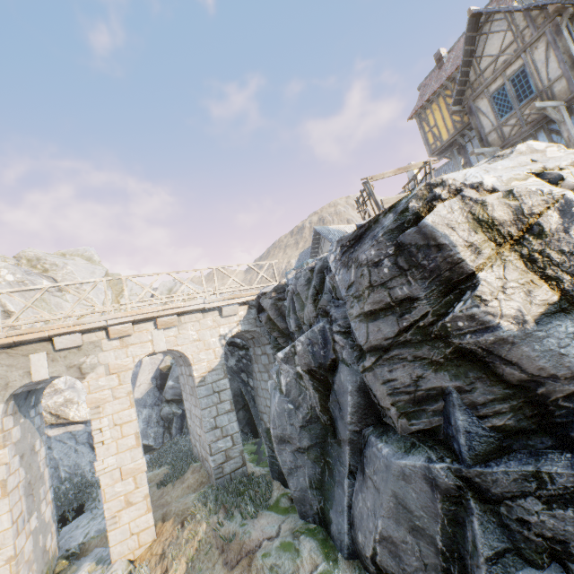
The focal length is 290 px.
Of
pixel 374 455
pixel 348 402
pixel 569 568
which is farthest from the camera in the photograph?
pixel 348 402

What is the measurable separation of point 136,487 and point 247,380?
6135mm

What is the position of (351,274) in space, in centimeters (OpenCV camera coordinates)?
(139, -26, 623)

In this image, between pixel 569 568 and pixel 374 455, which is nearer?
pixel 569 568

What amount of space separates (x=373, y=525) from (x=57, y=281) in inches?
1220

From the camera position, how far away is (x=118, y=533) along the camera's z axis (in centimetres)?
798

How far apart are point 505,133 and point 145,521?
20.1m

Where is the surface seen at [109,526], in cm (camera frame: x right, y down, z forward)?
(-489, 660, 793)

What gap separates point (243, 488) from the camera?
364 inches

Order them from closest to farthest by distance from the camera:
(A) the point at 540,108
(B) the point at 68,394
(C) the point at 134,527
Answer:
(C) the point at 134,527, (A) the point at 540,108, (B) the point at 68,394

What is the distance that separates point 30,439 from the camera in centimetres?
914

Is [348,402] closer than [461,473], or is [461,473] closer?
[461,473]

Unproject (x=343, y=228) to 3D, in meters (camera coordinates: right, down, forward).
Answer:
(5.20, -5.45, 26.64)

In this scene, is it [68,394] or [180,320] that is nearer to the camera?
[180,320]

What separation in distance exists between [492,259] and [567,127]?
1093cm

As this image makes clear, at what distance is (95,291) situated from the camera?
26844 mm

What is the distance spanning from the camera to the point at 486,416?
4.52 m

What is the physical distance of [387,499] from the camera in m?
5.10

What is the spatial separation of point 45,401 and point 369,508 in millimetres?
22255

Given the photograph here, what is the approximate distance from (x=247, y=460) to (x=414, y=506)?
8.20 meters

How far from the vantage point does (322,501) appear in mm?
7055

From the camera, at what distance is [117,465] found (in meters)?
8.30

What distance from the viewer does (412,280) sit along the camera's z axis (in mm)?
5145
